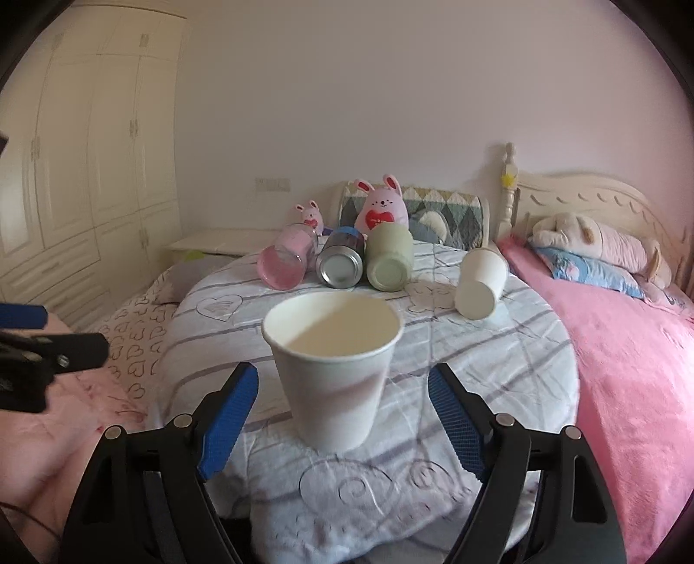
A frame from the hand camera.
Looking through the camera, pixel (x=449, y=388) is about 90mm away.
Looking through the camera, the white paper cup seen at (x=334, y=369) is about 109mm away.
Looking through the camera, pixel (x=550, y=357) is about 215mm away.
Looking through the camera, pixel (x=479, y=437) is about 65mm away.
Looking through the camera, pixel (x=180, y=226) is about 1803mm away.
